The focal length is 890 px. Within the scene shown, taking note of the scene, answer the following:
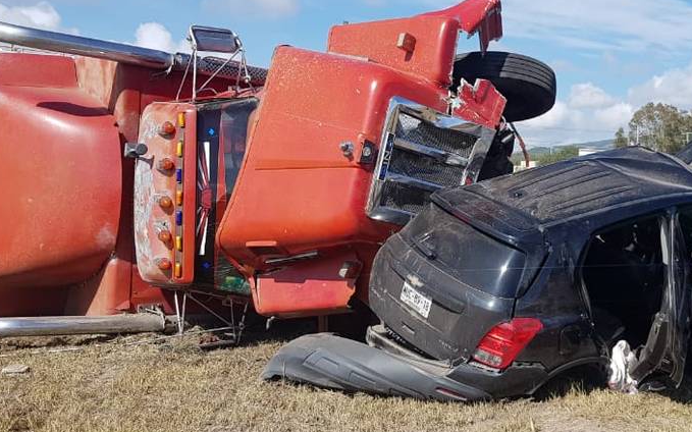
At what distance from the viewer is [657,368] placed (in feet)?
16.8

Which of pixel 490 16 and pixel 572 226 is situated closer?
pixel 572 226

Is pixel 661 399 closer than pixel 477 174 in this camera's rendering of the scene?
Yes

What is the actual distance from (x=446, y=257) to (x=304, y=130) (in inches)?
58.0

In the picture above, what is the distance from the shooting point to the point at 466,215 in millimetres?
5428

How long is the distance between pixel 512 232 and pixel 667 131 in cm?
3423

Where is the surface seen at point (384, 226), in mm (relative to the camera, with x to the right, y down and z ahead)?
(265, 73, 6091)

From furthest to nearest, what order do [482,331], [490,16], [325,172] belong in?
1. [490,16]
2. [325,172]
3. [482,331]

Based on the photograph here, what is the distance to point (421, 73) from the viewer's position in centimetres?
654

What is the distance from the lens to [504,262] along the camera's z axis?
16.5 ft

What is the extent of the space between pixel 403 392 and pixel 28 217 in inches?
135

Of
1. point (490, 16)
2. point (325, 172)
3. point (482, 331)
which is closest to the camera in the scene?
point (482, 331)

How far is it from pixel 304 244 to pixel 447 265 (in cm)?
126

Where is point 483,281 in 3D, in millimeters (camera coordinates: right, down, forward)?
(778, 372, 5028)

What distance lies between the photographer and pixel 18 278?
712cm

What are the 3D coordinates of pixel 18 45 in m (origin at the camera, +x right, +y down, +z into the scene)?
(-2.41, -1.26, 6.63)

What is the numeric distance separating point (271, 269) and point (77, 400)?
163 cm

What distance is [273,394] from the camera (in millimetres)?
5449

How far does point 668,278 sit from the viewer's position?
5165 millimetres

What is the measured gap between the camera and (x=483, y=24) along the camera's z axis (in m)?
7.12

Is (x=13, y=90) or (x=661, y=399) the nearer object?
(x=661, y=399)

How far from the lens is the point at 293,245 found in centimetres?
618

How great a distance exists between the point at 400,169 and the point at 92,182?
241 cm
